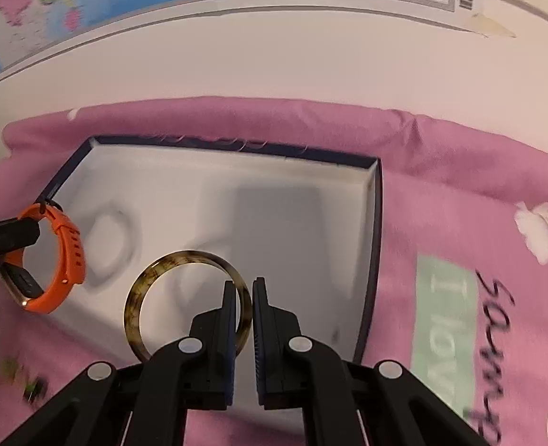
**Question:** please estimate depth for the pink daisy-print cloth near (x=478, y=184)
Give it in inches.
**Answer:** 9.6 in

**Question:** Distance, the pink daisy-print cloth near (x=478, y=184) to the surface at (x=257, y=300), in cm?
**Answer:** 26.5 cm

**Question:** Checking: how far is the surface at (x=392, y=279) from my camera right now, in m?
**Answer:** 0.186 m

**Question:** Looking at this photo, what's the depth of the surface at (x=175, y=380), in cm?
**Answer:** 6.2 cm

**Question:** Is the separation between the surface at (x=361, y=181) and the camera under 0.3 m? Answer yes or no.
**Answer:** yes

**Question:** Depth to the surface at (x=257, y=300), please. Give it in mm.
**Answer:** 107 mm

